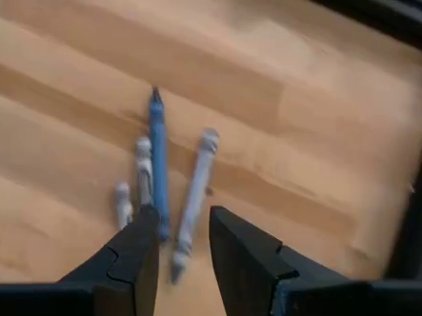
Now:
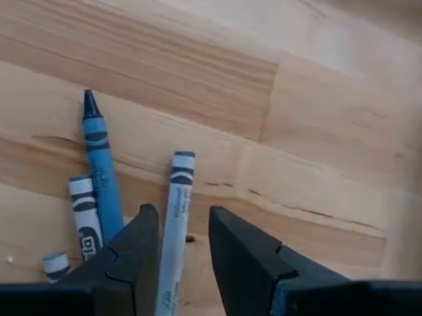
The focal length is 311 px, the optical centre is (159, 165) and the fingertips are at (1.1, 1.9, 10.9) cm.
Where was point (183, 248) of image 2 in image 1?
[203, 194]
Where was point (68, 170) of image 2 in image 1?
[136, 134]
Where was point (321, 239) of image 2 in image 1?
[306, 209]
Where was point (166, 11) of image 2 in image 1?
[208, 42]
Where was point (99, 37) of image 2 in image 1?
[166, 55]
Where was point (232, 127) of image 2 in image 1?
[249, 121]
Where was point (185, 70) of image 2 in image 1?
[219, 81]
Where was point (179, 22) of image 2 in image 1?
[217, 49]
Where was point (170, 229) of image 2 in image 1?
[196, 180]
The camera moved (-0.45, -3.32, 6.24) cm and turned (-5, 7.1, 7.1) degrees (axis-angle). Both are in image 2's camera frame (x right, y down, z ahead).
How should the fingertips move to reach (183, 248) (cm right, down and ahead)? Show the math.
In image 1: (203, 194)
Lens distortion: small
Corrected for the turn = (203, 194) rotated by (5, -7.1, -7.1) degrees = (166, 163)
Disparity in y = 163 − 248 = -85 px
Pixels from centre = 163 − 165 = -2 px
Depth = (focal length × move down − pixels from centre × move ahead) ÷ disparity = (311 × (-3.32) − (-2) × 6.24) ÷ (-85) = (-1032.52 − (-12.48)) ÷ (-85) = -1020.04 ÷ (-85) = 12.0 cm
Right of the camera = (x − centre x) × depth ÷ focal length = (183 − 159) × 12.0 ÷ 311 = 0.9 cm
Down from the camera = (y − centre y) × depth ÷ focal length = (248 − 165) × 12.0 ÷ 311 = 3.2 cm
From the fingertips = (right, down, depth) − fingertips = (0.9, 3.2, 12.0) − (1.1, 1.9, 10.9) = (-0.2, 1.3, 1.1) cm
Would the fingertips close on that exact spot? maybe
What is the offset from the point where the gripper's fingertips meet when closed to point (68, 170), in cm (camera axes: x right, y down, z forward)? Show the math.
In image 1: (136, 134)
Lens distortion: small
Corrected for the turn = (136, 134) rotated by (5, -7.1, -7.1) degrees = (91, 111)
Disparity in y = 111 − 170 = -59 px
Pixels from centre = 111 − 165 = -54 px
Depth = (focal length × move down − pixels from centre × move ahead) ÷ disparity = (311 × (-3.32) − (-54) × 6.24) ÷ (-59) = (-1032.52 − (-336.96)) ÷ (-59) = -695.56 ÷ (-59) = 11.8 cm
Right of the camera = (x − centre x) × depth ÷ focal length = (68 − 159) × 11.8 ÷ 311 = -3.5 cm
Down from the camera = (y − centre y) × depth ÷ focal length = (170 − 165) × 11.8 ÷ 311 = 0.2 cm
From the fingertips = (right, down, depth) − fingertips = (-3.5, 0.2, 11.8) − (1.1, 1.9, 10.9) = (-4.6, -1.7, 0.9) cm
Would the fingertips close on that exact spot? maybe
